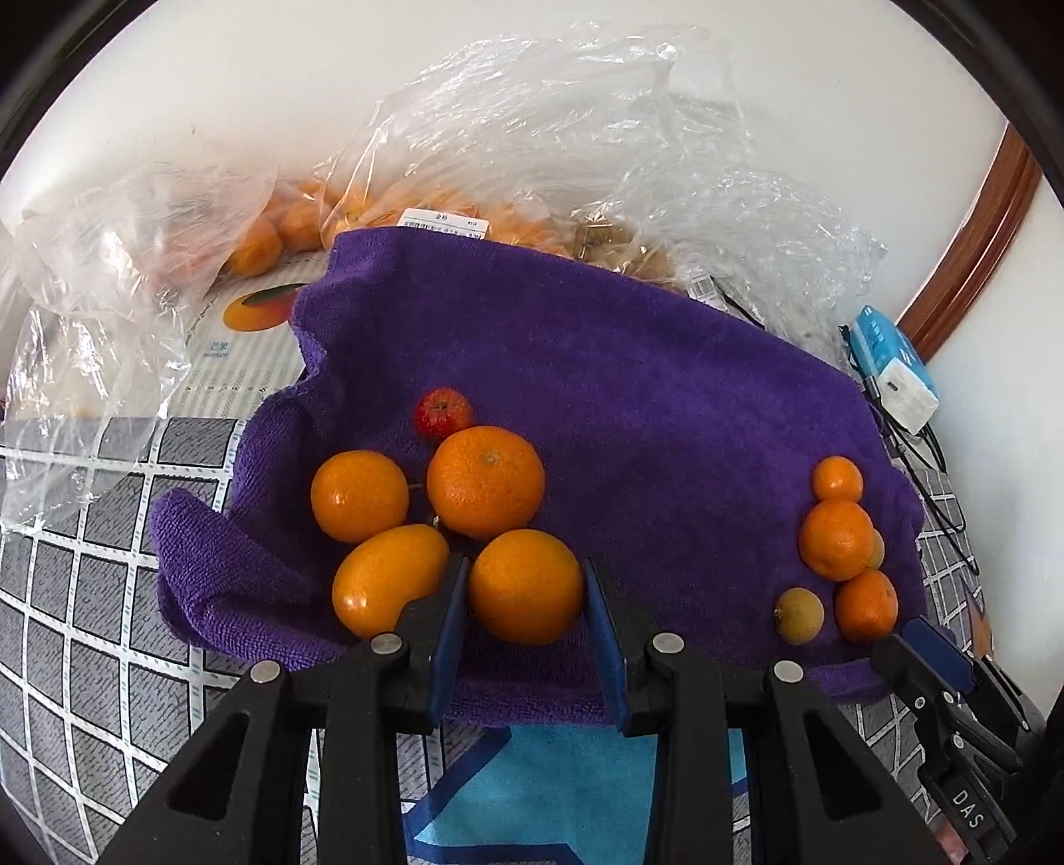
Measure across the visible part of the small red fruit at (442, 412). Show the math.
Real size ~ 2.2 cm
Edges: (415, 426), (468, 400)
Size in the image = sqrt((468 - 415)**2 + (426 - 400)**2) = 59 px
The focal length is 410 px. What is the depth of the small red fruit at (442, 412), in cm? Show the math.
Depth = focal length * real size / size in the image = 410 * 2.2 / 59 = 15.3 cm
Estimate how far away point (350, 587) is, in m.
0.101
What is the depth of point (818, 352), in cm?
29.1
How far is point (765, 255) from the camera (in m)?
0.261
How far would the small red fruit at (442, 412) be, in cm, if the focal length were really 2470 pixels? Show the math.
Depth = focal length * real size / size in the image = 2470 * 2.2 / 59 = 92.1 cm
